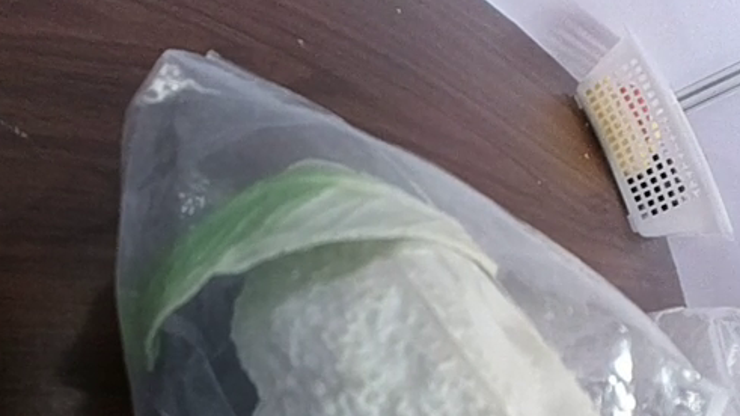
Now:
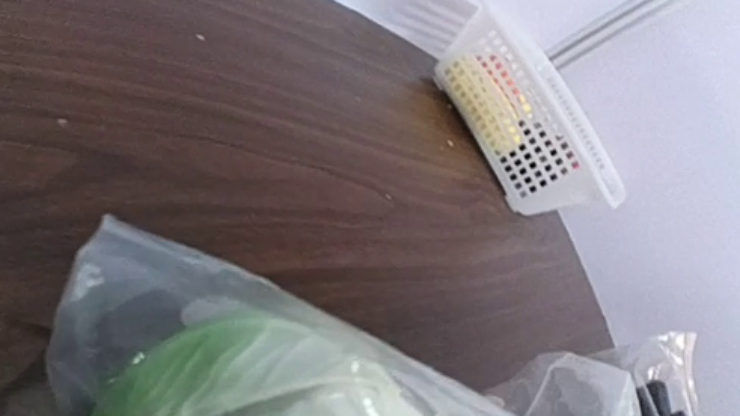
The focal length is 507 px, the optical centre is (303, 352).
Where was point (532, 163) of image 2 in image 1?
[657, 187]
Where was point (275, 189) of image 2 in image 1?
[455, 144]
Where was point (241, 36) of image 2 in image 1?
[428, 18]
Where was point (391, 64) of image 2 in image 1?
[540, 74]
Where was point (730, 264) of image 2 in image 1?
out of view
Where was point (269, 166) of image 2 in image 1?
[451, 126]
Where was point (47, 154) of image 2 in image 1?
[289, 60]
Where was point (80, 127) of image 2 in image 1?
[313, 49]
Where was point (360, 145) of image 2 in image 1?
[518, 133]
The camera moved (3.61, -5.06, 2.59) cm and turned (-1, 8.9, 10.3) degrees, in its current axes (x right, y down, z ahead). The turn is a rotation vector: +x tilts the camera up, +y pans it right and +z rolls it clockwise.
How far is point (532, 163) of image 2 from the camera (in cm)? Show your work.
In image 1: (657, 187)
Lens distortion: too large to triangulate
Estimated depth: about 44.8 cm
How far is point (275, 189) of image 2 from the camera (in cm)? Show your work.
In image 1: (455, 144)
Lens distortion: too large to triangulate
Estimated depth: about 24.1 cm
